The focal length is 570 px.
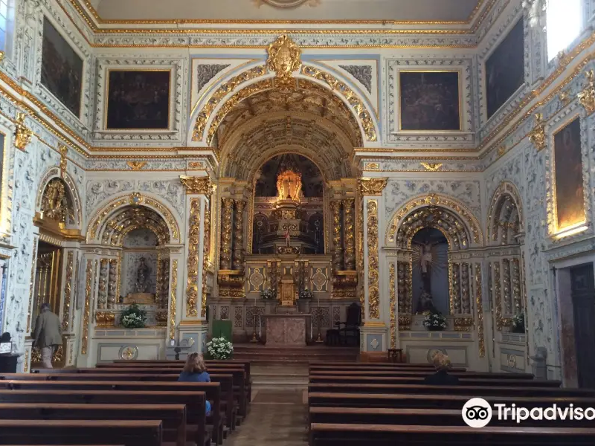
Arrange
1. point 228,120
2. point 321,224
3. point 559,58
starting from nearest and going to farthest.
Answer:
point 559,58 < point 228,120 < point 321,224

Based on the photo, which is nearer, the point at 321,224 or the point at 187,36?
the point at 187,36

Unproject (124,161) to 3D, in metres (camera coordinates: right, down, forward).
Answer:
(-5.81, -2.06, 19.24)

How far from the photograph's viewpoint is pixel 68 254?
18.2 meters

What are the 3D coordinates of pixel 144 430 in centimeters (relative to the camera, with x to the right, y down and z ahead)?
(-158, 215, 593)

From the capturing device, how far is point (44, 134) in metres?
15.7

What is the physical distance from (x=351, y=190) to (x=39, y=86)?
47.7ft

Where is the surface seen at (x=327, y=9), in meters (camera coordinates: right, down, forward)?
(1.04, -7.41, 19.90)

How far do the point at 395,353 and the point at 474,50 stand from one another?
411 inches

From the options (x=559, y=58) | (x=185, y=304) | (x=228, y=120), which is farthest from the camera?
(x=228, y=120)

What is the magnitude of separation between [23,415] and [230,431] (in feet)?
14.5

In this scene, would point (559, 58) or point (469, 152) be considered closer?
point (559, 58)

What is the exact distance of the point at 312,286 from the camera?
83.9 ft

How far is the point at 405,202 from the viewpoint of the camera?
1914cm

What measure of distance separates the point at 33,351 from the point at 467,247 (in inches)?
543

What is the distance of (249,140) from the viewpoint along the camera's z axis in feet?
86.4

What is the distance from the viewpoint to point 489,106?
18298mm

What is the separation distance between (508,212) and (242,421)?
10.5 metres

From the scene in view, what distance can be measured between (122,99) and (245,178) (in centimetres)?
864

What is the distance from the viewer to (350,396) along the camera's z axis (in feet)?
25.0

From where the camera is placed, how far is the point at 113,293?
19.3 meters

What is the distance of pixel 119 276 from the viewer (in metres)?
19.7

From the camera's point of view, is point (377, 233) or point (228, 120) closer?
point (377, 233)
